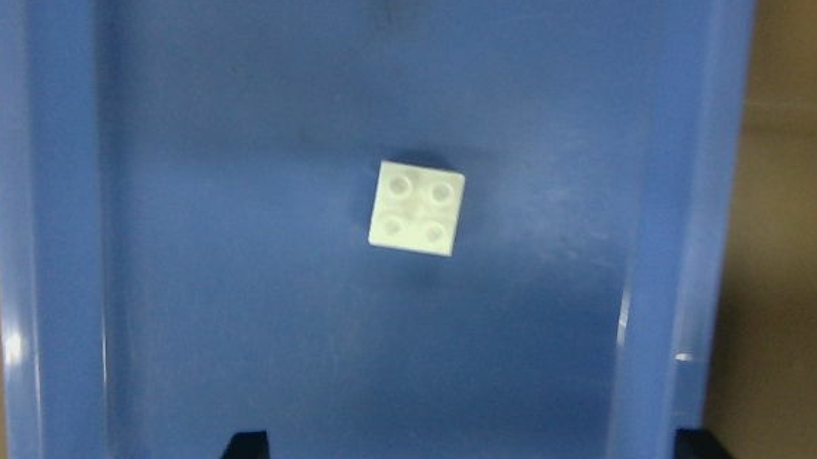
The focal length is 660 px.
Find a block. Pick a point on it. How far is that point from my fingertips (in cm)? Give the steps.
Where the fingertips would meet: at (474, 439), depth: about 16.0 cm
Block: at (417, 198), depth: about 24.0 cm
Ahead = object depth - fingertip depth = 24.0 - 16.0 = 8.0 cm
Right of the fingertips: about -1.5 cm
Down from the fingertips: about -5.9 cm
Total distance = sqrt(ahead^2 + right^2 + down^2) = sqrt(8.0^2 + (-1.5)^2 + (-5.9)^2) = 10.1 cm
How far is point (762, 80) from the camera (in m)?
0.259
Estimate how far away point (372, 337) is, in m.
0.267
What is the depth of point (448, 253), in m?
0.242
